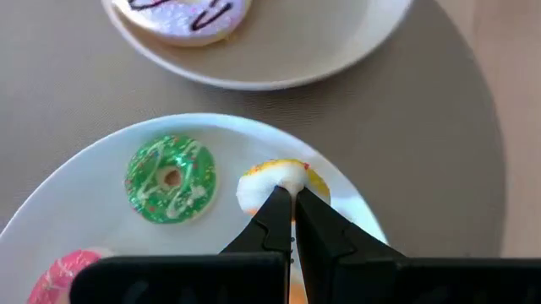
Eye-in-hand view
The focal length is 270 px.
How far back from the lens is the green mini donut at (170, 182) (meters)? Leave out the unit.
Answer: 0.143
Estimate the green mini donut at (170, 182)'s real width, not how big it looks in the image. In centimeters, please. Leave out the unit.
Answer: 4.6
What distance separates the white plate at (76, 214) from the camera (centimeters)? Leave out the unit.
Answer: 14.7
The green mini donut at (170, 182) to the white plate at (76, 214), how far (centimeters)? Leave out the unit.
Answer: 5.6
